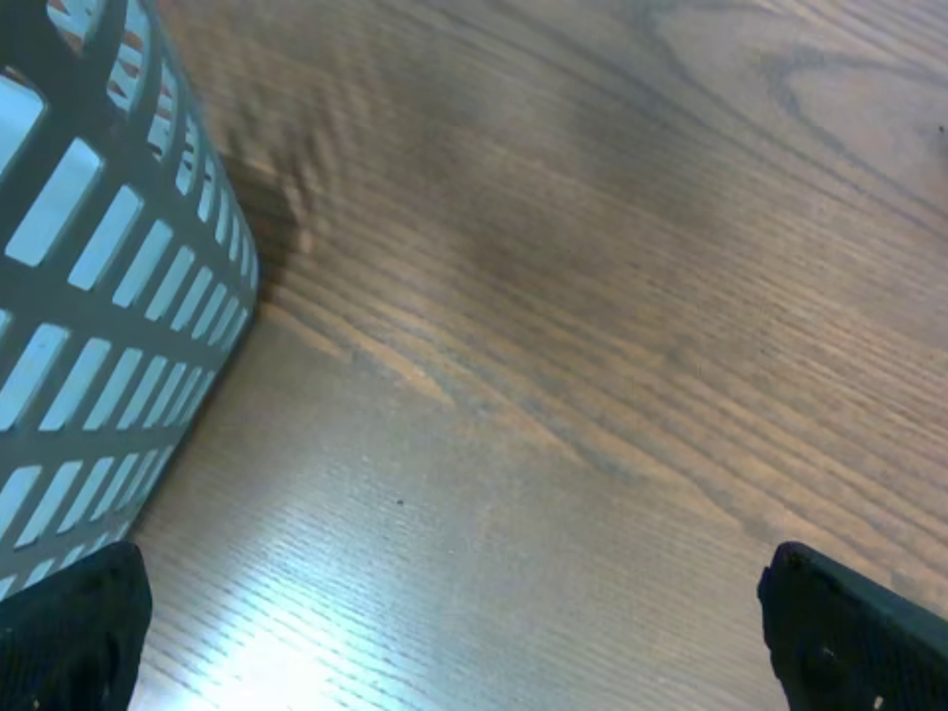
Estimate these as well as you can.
- To aim at the grey basket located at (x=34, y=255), where should the TCP go, across and up or down (cm)? Use signs: + is left and up.
= [8.0, 3.5]
- How far ahead of your fingertips is the grey basket, counting only the way the gripper faces (cm)?
= 4.9
